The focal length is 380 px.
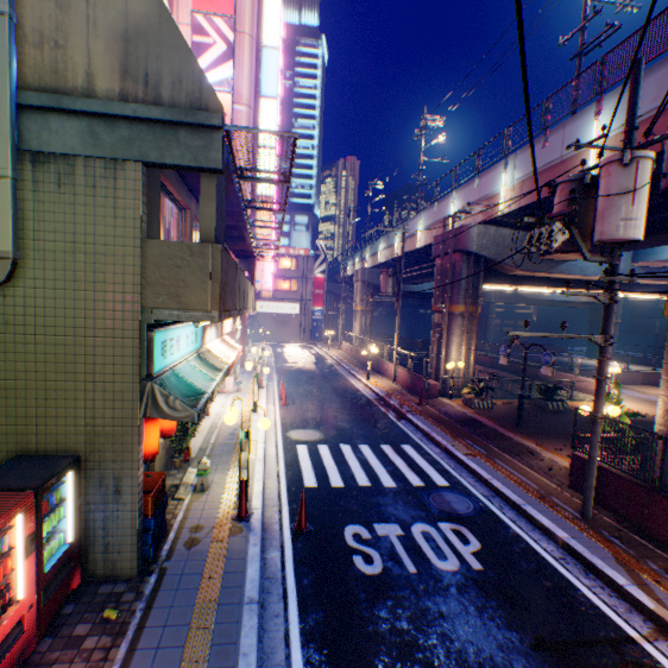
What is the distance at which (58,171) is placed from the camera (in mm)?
5416

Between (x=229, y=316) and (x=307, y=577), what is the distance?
200 inches

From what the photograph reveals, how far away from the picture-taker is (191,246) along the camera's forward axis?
5.84 m

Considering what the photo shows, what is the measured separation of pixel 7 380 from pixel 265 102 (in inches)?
1114

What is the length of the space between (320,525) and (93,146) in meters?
8.09

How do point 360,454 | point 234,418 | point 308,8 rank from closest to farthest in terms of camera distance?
1. point 234,418
2. point 360,454
3. point 308,8

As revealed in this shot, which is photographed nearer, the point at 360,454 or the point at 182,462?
the point at 182,462

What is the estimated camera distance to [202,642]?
487 cm

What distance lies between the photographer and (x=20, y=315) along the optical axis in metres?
5.45

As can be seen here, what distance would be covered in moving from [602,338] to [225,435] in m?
11.1

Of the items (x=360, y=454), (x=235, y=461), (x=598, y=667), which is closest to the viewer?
(x=598, y=667)

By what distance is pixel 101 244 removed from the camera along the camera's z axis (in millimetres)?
5575

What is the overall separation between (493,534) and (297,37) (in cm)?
9386

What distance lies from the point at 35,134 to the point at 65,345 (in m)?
3.02

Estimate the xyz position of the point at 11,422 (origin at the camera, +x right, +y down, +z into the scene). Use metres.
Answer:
(-4.89, 1.34, 5.52)

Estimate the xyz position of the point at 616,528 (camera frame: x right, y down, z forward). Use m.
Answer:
(6.22, 4.31, 8.59)

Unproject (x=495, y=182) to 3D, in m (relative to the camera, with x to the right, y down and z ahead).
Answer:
(7.69, -7.26, 18.82)

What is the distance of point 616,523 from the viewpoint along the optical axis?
28.9 feet

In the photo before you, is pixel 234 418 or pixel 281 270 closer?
pixel 234 418

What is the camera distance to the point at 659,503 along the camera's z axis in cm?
813

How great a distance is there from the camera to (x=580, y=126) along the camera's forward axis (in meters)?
13.8

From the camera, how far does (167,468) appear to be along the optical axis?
1003cm

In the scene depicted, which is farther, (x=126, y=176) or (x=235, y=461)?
(x=235, y=461)
